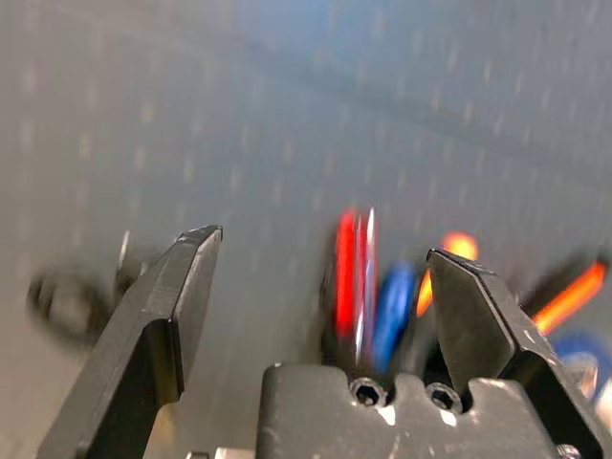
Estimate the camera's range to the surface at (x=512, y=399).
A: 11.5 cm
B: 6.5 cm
B
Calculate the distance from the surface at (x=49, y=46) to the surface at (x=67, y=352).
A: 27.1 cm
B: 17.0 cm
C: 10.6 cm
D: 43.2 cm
B
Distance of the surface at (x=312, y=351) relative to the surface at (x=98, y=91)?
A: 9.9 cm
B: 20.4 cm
B
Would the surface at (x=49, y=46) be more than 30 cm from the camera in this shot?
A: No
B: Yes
A
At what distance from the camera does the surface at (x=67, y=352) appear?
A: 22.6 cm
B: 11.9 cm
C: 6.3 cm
A
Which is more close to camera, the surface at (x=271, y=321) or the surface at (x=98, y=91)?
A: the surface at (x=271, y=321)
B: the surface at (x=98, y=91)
B
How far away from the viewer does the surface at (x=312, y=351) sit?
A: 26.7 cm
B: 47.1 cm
A
